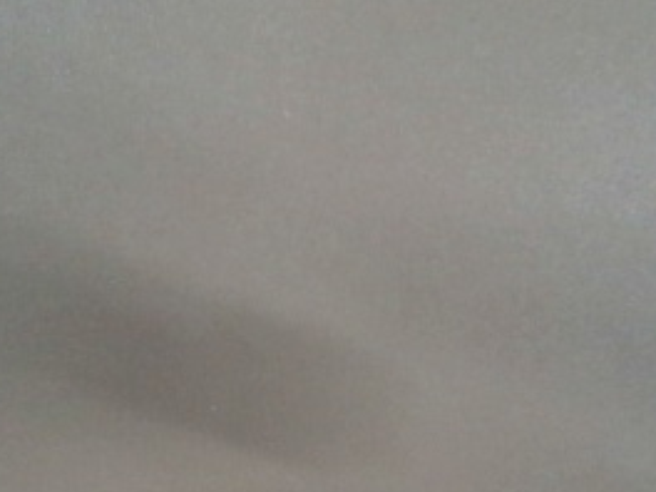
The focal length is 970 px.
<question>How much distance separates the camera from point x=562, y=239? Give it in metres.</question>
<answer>~0.229 metres</answer>
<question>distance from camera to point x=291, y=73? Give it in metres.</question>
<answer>~0.226 metres</answer>
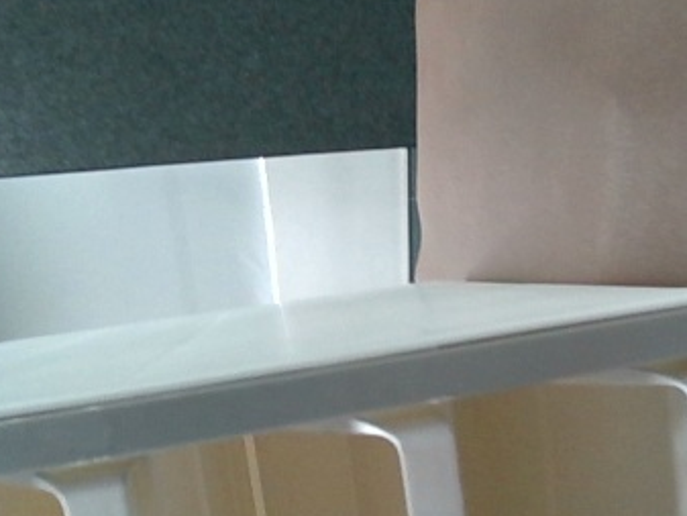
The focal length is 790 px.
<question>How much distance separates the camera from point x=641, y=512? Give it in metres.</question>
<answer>~0.204 metres</answer>
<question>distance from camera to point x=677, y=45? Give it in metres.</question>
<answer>~0.225 metres</answer>
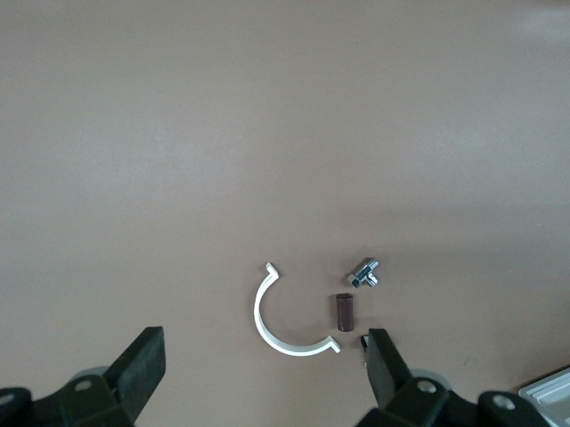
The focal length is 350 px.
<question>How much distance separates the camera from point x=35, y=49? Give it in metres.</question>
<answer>~0.562 metres</answer>
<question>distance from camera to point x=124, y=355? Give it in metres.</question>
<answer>~0.123 metres</answer>
